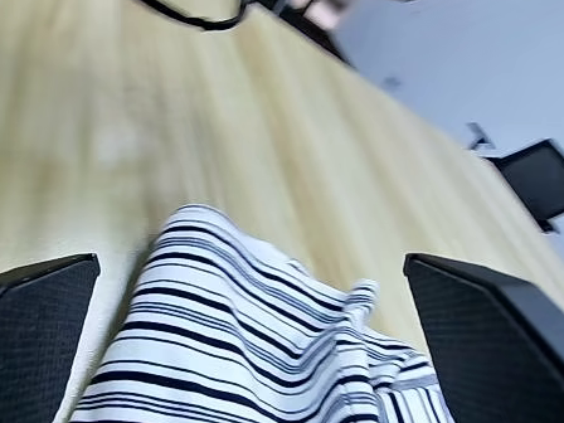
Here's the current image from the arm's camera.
Straight-line distance, the striped T-shirt at <247, 394> to the surface at <351, 311>: 10.4 centimetres.
In camera coordinates, the striped T-shirt at <247, 394> has a depth of 17.0 centimetres.
In the real scene, the surface at <106, 280> and the surface at <90, 202> are separated by 4.9 centimetres, point to point.
The depth of the surface at <106, 280> is 17.2 centimetres.
Between the surface at <205, 302> and the surface at <351, 311>, the one closer to the camera is the surface at <205, 302>.
Measured from the camera, the closer of the surface at <113, 212> and the surface at <421, 231> is the surface at <113, 212>.
Measured from the camera, the surface at <90, 202> is 19.7 centimetres away.
